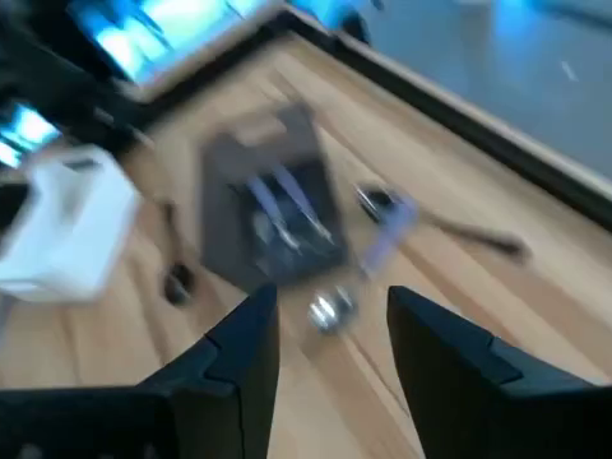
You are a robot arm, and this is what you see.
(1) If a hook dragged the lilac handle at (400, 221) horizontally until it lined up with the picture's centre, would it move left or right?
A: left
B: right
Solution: A
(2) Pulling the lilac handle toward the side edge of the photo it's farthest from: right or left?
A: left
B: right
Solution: A
